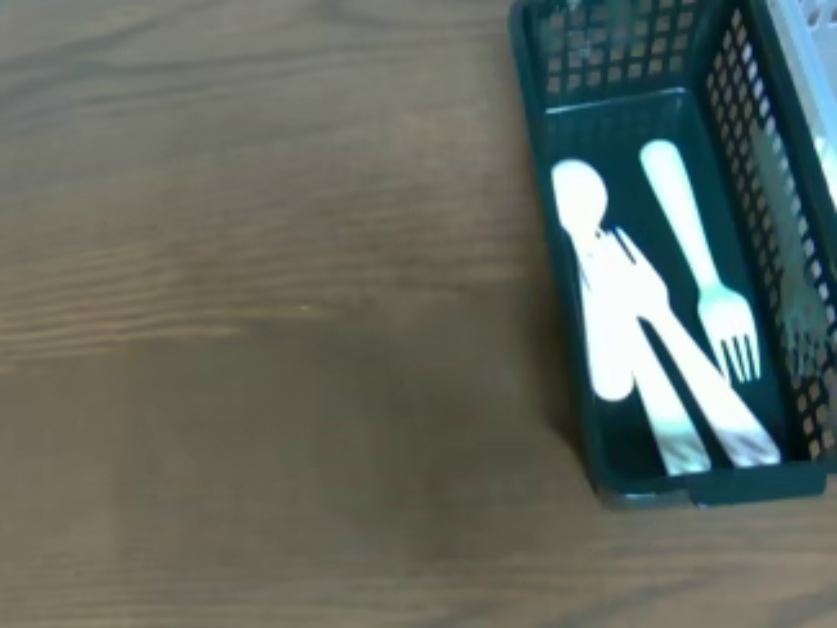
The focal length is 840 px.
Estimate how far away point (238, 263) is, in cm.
53.7
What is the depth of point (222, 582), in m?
0.466
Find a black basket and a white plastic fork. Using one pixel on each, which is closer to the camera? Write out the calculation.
Black basket: pixel (650, 63), depth ≈ 49.8 cm
White plastic fork: pixel (724, 310), depth ≈ 45.1 cm
Comparison: 45.1 < 49.8
Closer to the camera: white plastic fork
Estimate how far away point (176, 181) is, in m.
0.569
